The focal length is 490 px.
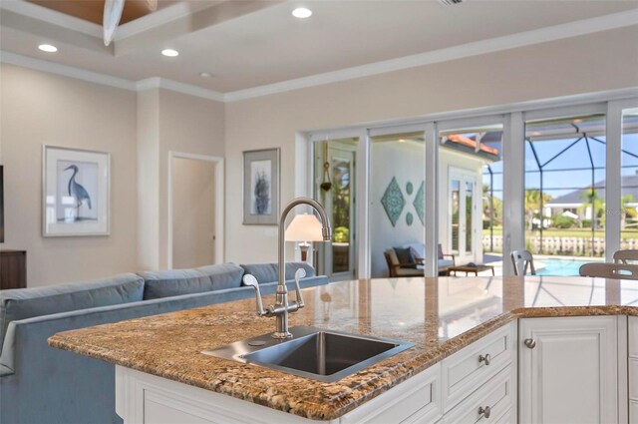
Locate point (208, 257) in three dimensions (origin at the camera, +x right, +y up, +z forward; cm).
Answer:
(-179, -74, 788)

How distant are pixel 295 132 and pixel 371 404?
210 inches

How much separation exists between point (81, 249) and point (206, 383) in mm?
5291

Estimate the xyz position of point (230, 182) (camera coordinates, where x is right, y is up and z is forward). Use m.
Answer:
(-1.25, 0.42, 6.87)

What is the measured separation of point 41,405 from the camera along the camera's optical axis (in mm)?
2252

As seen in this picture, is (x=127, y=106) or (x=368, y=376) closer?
(x=368, y=376)

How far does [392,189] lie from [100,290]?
12.8ft

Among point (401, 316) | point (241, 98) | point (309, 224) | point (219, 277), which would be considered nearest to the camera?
point (401, 316)

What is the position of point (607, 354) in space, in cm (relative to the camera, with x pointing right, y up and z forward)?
(118, -58, 199)

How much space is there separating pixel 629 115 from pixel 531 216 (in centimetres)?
122

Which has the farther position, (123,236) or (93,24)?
(123,236)

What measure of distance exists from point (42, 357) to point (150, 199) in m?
4.08

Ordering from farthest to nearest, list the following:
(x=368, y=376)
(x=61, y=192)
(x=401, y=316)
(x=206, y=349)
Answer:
(x=61, y=192), (x=401, y=316), (x=206, y=349), (x=368, y=376)

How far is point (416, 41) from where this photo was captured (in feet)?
15.4

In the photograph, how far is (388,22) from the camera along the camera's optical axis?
4.25 m

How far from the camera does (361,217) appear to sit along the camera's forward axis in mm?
5898

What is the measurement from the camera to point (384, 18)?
416 centimetres

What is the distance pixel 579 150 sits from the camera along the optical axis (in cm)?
461

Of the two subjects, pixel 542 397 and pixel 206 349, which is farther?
pixel 542 397

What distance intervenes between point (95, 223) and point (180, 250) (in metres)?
1.86

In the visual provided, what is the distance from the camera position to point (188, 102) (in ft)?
21.1

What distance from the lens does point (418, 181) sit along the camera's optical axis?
18.1ft

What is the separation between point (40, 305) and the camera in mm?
2314
